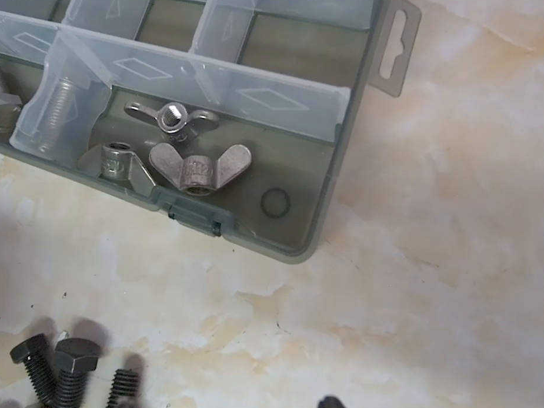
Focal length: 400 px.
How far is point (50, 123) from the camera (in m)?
0.208
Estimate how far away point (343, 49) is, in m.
0.221
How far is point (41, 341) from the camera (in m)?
0.215
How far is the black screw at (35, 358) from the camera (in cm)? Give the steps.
True span ≈ 2.9 cm
Edges: (24, 341), (55, 388)
Span in pixels = √((55 − 24)² + (388 − 341)²) = 56 px
Distance from the camera = focal length × true span ÷ span in pixels = 400 × 2.9 ÷ 56 = 20.7 cm
